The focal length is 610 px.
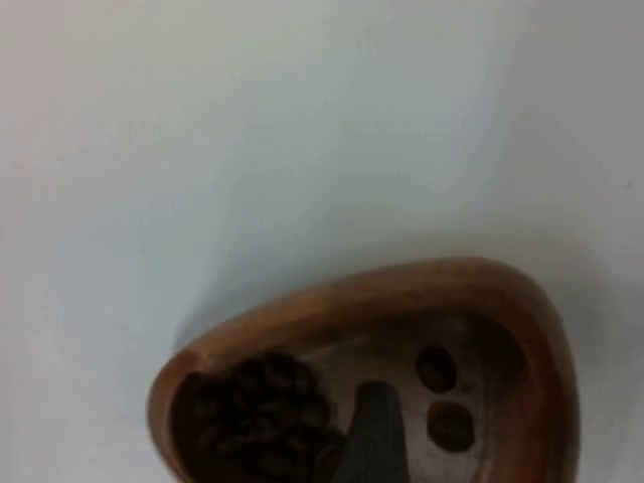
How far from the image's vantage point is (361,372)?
0.479ft

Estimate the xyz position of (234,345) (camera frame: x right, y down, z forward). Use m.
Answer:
(-0.020, 0.020, 0.141)

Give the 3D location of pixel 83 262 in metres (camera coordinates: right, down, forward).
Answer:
(-0.064, 0.001, 0.167)

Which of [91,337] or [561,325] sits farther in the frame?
[91,337]

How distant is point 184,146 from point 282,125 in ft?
0.086

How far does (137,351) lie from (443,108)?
10.2 cm

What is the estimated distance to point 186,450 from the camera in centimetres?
14.7

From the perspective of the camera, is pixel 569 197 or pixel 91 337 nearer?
pixel 569 197

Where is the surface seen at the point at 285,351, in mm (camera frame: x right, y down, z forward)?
(-8, 22, 145)

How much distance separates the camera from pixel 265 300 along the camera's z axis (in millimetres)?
159

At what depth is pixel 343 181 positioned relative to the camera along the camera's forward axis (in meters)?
0.153

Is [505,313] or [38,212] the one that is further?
[38,212]

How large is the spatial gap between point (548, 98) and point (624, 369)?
66mm

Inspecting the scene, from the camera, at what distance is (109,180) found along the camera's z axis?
0.163m

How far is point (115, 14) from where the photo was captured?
158 mm

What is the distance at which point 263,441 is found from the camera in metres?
0.148

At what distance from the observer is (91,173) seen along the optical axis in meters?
0.164

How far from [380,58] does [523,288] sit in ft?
0.211

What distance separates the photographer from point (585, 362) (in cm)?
14.8

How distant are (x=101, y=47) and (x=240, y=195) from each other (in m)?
0.053

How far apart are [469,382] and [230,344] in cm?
5.7
